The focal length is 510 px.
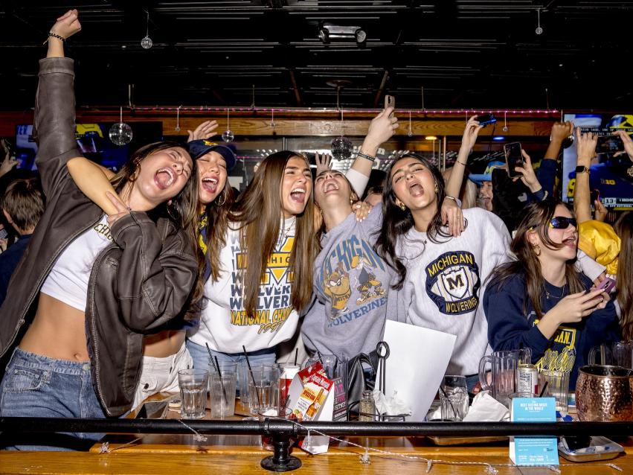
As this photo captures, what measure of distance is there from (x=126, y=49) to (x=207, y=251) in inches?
203

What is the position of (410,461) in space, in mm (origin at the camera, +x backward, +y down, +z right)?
(-1642, 720, 304)

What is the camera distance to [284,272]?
269cm

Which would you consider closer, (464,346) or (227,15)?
(464,346)

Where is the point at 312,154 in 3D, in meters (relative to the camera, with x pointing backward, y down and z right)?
(-7.36, -1.19, -0.06)

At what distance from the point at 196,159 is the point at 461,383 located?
178 centimetres

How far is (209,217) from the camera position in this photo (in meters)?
2.89

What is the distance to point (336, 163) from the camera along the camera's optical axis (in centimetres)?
796

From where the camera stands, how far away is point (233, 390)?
6.60 ft

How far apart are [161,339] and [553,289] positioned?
2.06 meters

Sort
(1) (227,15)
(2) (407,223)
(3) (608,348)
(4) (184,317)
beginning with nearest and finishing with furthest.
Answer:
(3) (608,348) → (4) (184,317) → (2) (407,223) → (1) (227,15)

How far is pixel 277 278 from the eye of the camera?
267 cm

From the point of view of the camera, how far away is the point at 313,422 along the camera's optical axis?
59.9 inches

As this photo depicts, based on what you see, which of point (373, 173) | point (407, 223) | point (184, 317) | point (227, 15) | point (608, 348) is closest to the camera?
point (608, 348)

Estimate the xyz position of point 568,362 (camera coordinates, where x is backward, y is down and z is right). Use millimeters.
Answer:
(-2565, 631, 1278)

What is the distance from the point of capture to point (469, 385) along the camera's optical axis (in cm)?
267

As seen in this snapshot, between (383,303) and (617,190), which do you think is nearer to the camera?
(383,303)

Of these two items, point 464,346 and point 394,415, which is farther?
point 464,346

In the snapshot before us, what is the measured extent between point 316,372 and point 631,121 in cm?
600

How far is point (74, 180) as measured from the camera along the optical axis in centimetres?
212

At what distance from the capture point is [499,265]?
2.76 metres

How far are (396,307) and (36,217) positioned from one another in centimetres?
226

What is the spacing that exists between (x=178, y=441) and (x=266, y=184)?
4.58 ft
